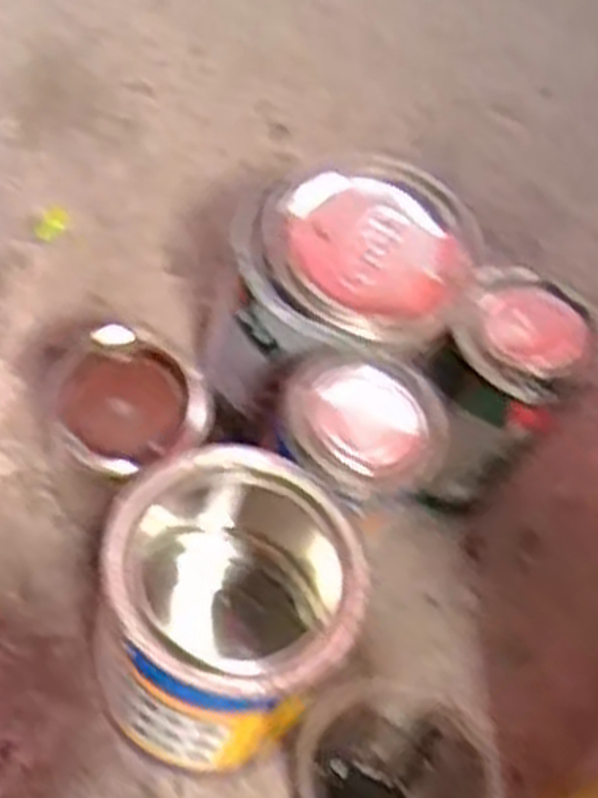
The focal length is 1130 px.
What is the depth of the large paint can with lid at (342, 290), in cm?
57.9
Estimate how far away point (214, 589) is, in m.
0.459
